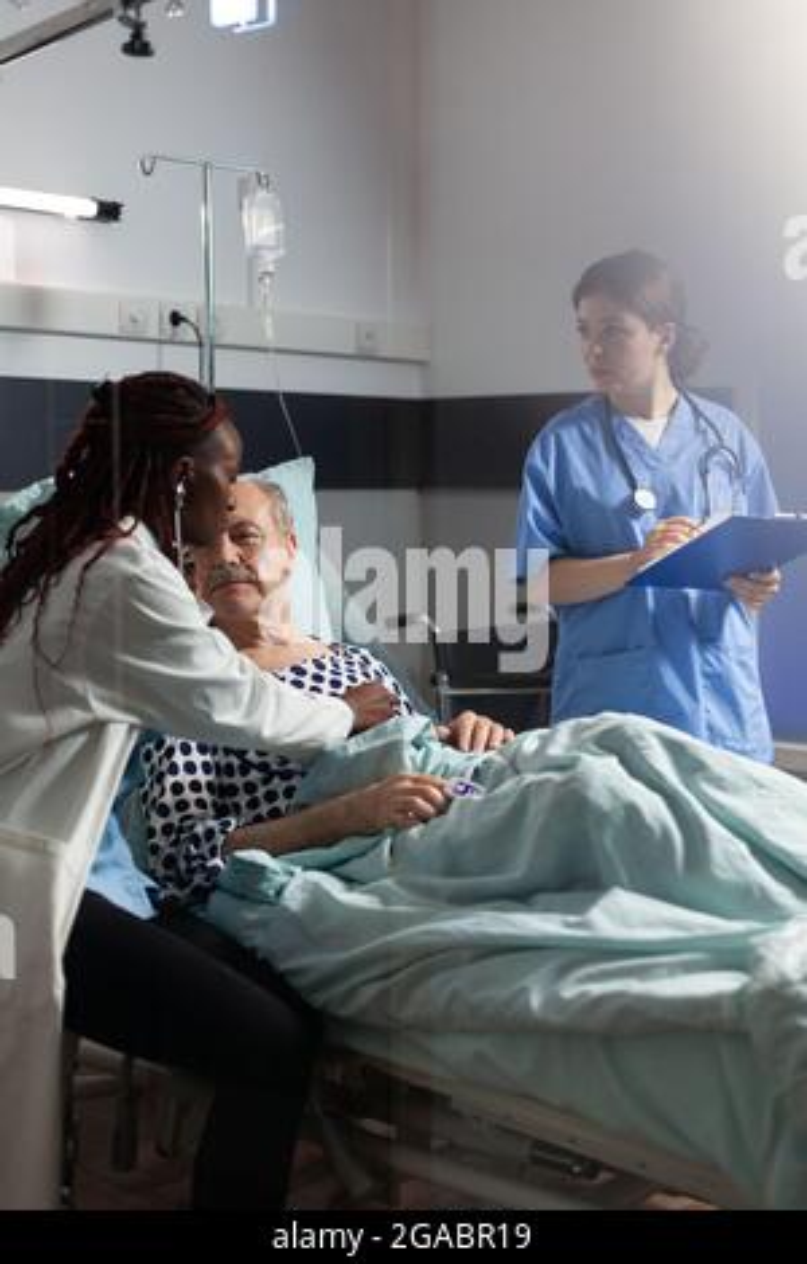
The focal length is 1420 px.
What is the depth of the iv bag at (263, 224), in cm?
160.6
